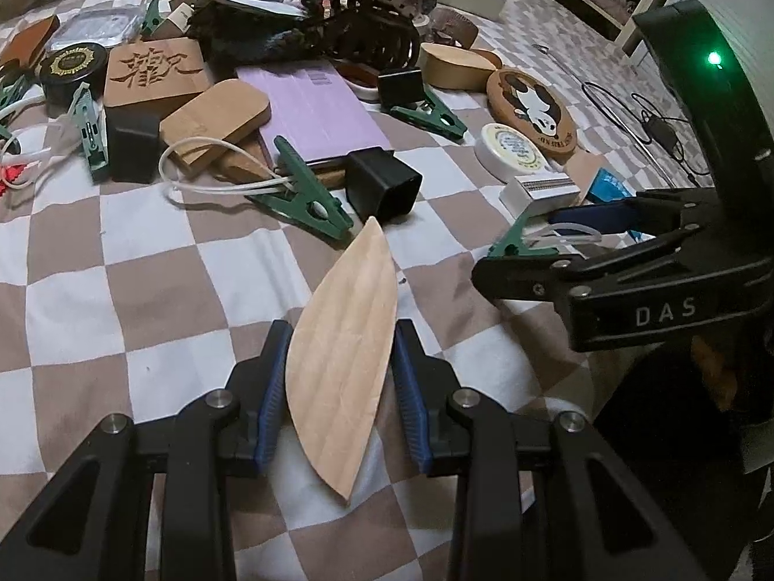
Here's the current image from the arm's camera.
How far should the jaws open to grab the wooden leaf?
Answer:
To grasp the wooden leaf, the gripper must open about 30 millimetres.
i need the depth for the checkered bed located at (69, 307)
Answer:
Along the camera's viewing axis, the checkered bed is 102 millimetres out.
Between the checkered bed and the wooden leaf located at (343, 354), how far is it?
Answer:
distance from the wooden leaf to the checkered bed is roughly 100 millimetres
